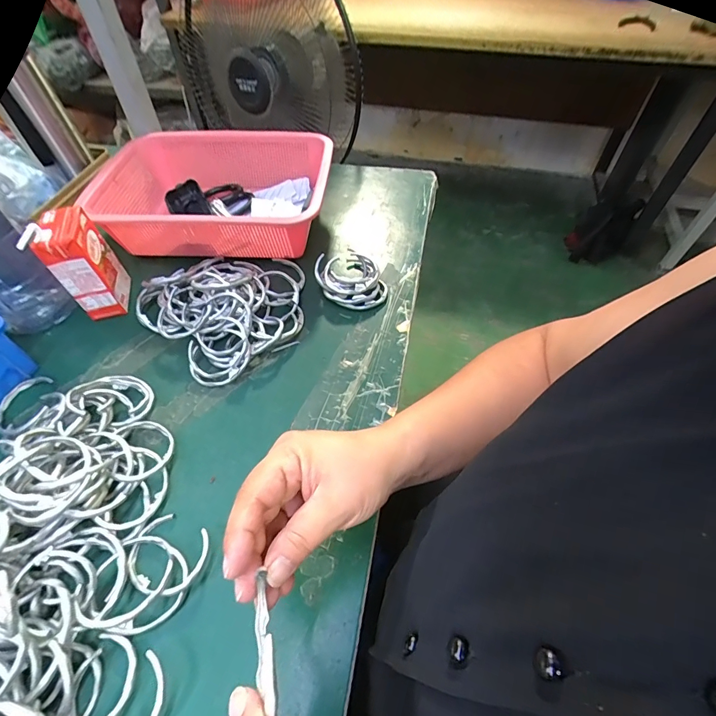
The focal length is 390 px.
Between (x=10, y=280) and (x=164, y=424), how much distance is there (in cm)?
25.7

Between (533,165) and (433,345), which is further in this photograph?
(533,165)

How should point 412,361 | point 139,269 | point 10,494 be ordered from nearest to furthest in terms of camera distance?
point 10,494 < point 139,269 < point 412,361

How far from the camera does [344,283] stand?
466 mm

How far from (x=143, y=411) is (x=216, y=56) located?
65.2 cm

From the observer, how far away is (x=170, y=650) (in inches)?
10.78

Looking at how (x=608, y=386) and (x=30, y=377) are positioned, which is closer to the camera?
(x=608, y=386)

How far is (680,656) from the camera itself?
12.4cm

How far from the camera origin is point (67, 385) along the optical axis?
1.345ft

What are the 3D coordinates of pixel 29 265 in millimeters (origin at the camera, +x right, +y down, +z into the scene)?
(-370, -104, 440)

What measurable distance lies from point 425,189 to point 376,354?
1.067ft

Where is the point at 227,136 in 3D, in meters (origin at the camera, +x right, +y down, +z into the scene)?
(-0.191, -0.323, 0.570)

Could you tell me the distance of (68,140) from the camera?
1.823ft

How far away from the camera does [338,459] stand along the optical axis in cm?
23.3

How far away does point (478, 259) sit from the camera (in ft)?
5.415

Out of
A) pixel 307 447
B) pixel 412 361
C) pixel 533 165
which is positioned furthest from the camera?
pixel 533 165

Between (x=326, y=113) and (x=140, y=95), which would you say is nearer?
(x=140, y=95)

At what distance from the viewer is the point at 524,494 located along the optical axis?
0.190m

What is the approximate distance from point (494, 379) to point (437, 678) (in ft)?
0.680

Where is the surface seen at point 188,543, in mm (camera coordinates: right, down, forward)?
(-137, 149, 315)

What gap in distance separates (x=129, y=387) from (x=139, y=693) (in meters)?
0.256

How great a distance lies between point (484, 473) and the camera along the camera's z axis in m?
0.219

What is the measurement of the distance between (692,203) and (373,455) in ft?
6.690
